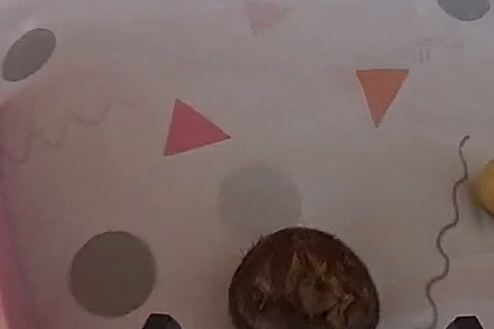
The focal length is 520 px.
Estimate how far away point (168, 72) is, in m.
0.21
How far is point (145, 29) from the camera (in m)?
0.22
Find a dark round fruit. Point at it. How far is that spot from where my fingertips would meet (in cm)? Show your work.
Where the fingertips would meet: at (309, 322), depth ≈ 13.1 cm
Dark round fruit: at (304, 308), depth ≈ 14.7 cm
Ahead = object depth - fingertip depth = 14.7 - 13.1 = 1.6 cm
Right of the fingertips ≈ -0.1 cm
Down from the fingertips ≈ 0.0 cm
Total distance = √(ahead² + right² + down²) = √(1.6² + (-0.1)² + 0.0²) = 1.6 cm
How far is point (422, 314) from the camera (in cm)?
17.3
